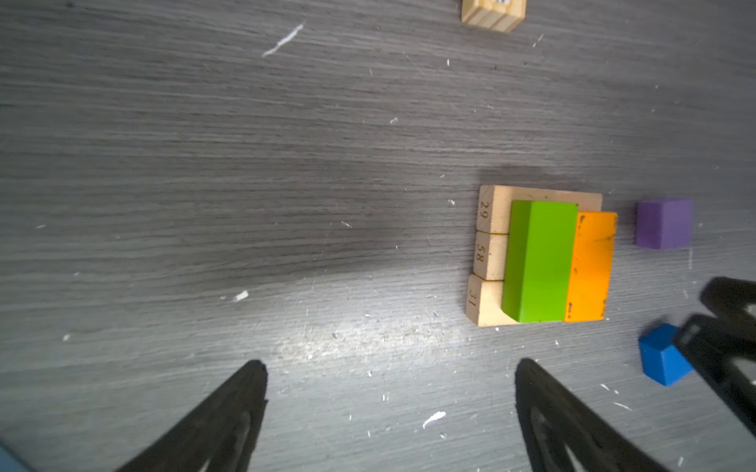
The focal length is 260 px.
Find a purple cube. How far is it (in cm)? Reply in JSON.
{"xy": [665, 217], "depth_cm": 17.2}
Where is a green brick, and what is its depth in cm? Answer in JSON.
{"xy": [541, 223], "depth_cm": 13.4}
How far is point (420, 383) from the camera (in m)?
0.161
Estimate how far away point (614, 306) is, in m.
0.191
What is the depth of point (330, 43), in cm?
12.8
